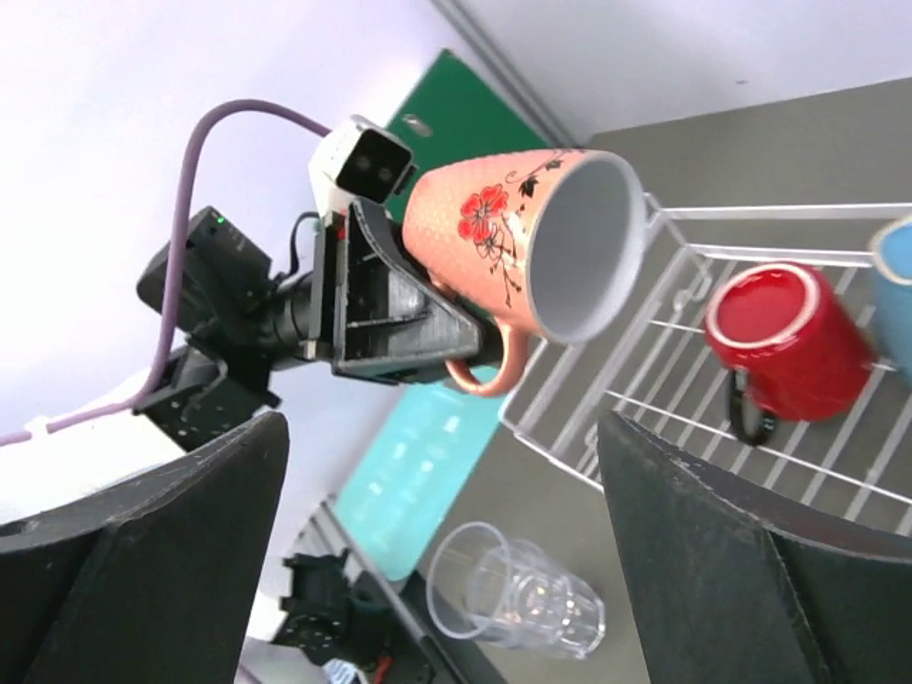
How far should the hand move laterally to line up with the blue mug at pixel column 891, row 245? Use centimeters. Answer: 25.3 right
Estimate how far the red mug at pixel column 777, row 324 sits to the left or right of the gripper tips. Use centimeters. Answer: 21.3 right
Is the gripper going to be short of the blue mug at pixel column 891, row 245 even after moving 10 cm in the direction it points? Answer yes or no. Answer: Yes.
